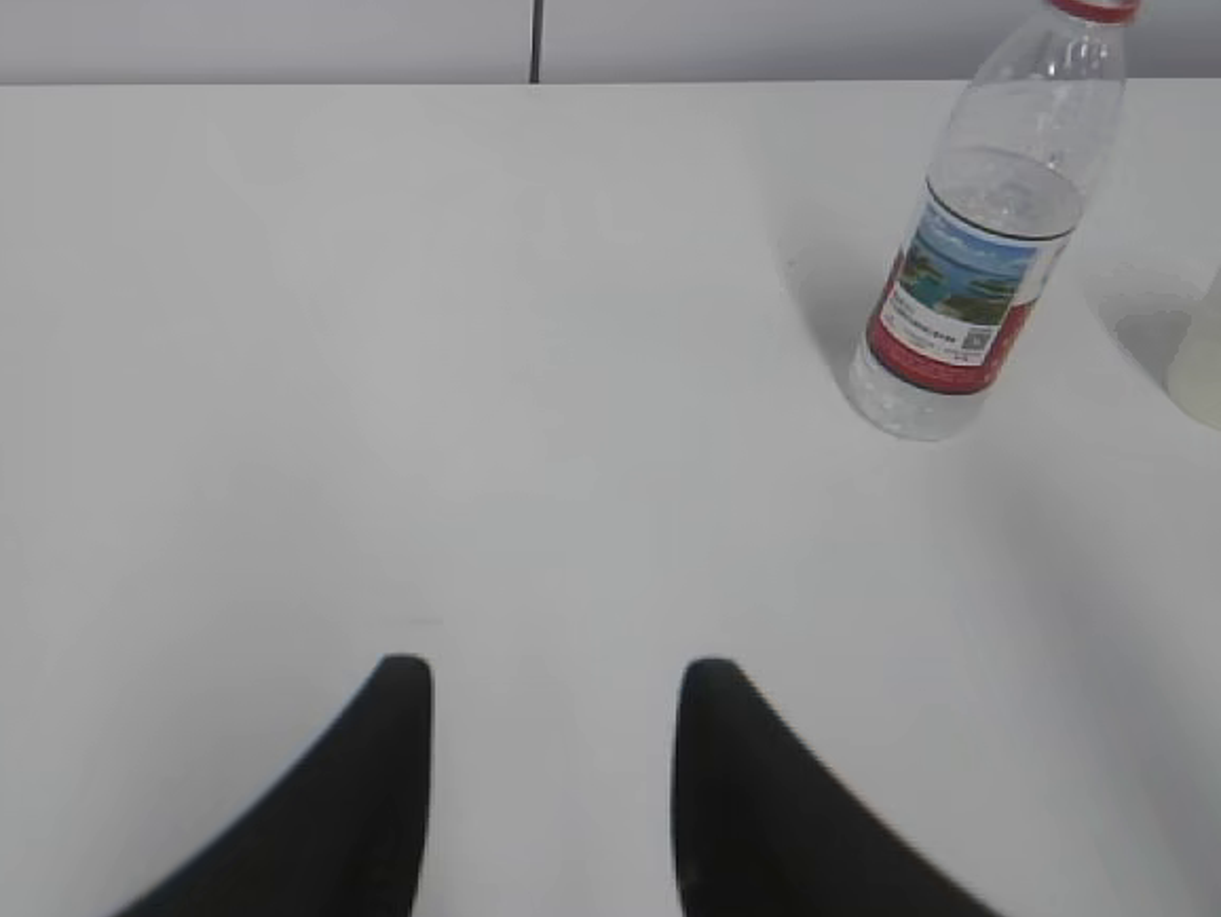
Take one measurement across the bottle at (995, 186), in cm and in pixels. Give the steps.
Physical size ≈ 6.0 cm
Edges: (932, 158), (1077, 222)
Apparent size = √((1077 - 932)² + (222 - 158)²) = 158 px
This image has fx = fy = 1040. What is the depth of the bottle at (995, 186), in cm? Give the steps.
Distance from the camera = focal length · physical size / apparent size = 1040 · 6.0 / 158 = 39.5 cm
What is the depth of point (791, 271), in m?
0.580
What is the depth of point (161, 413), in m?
0.473
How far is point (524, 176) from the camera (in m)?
0.631
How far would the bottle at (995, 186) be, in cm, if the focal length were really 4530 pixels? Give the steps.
Distance from the camera = focal length · physical size / apparent size = 4530 · 6.0 / 158 = 172.0 cm
